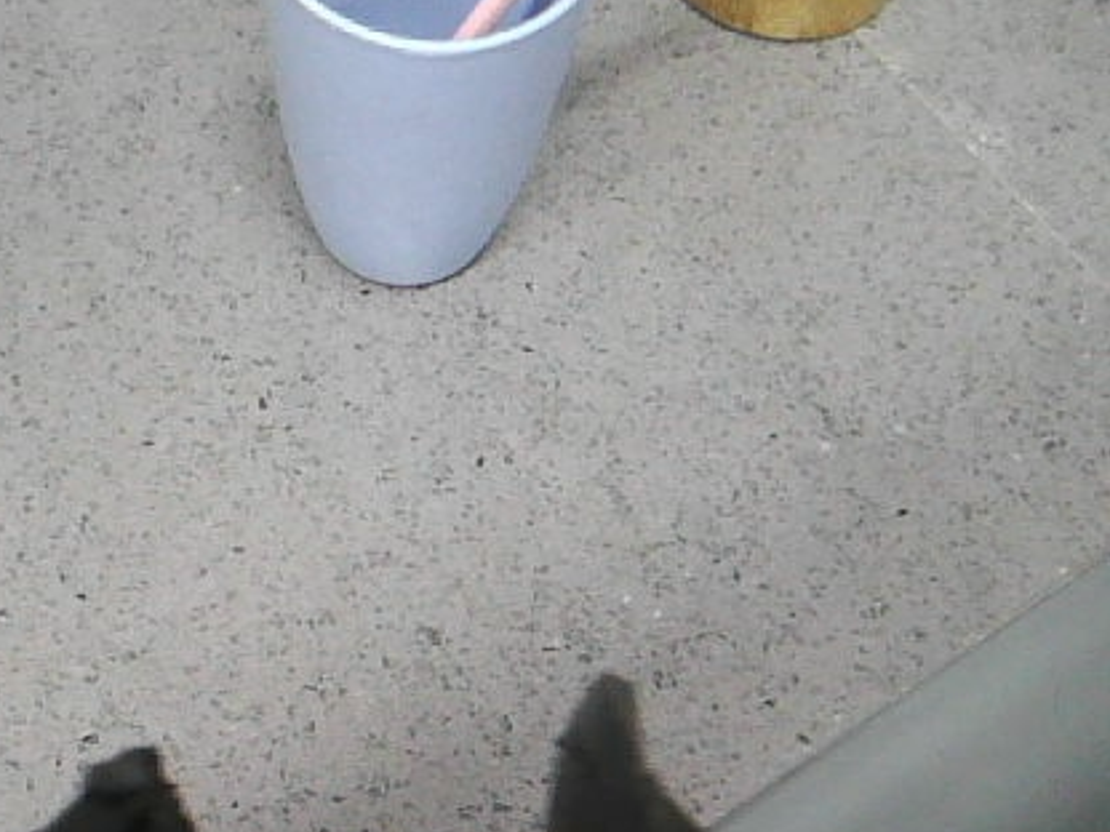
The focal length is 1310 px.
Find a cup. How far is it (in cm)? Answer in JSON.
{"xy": [417, 126], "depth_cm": 29.9}
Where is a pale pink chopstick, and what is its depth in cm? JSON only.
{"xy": [481, 20], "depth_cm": 30.5}
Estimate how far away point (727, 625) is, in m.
0.342
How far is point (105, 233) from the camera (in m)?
0.382
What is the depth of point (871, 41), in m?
0.427
